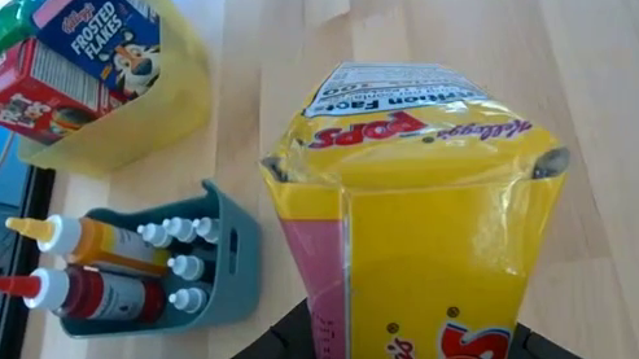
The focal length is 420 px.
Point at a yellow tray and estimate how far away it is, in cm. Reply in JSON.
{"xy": [167, 113], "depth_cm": 37.5}
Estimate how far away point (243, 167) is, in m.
0.364
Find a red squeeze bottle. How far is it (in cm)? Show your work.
Position in the image: (84, 294)
Opposite edges: (75, 318), (78, 267)
Span in the image = √((78 - 75)² + (318 - 267)²) = 51 px
Actual span ≈ 3.5 cm
Depth = focal length · actual span / span in the image = 420 · 3.5 / 51 = 28.8 cm
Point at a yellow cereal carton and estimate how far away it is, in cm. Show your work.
Position in the image: (415, 175)
Opposite edges: (283, 226), (521, 298)
Span in the image = √((521 - 283)² + (298 - 226)²) = 249 px
Actual span ≈ 3.4 cm
Depth = focal length · actual span / span in the image = 420 · 3.4 / 249 = 5.7 cm
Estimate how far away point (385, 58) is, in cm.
33.4
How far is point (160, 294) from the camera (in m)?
0.350
